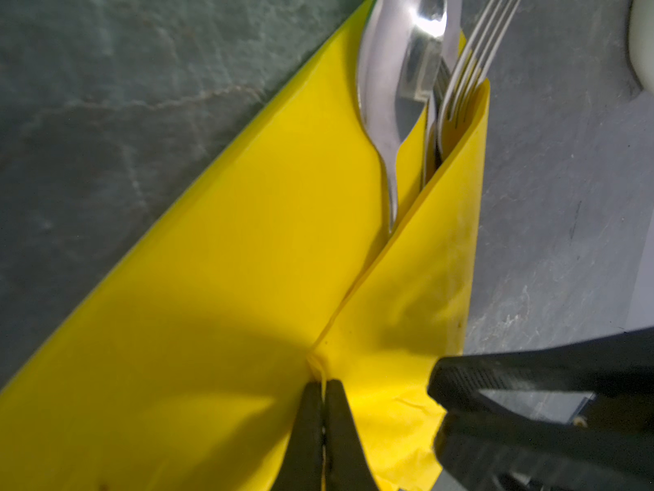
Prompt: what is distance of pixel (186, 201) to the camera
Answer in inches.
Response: 2.5

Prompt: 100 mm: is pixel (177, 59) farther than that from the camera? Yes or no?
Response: No

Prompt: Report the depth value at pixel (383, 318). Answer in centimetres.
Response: 10.4

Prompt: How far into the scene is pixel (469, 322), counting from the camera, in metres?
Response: 0.158

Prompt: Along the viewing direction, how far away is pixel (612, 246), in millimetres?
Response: 320

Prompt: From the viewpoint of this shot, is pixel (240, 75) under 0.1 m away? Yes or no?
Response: Yes

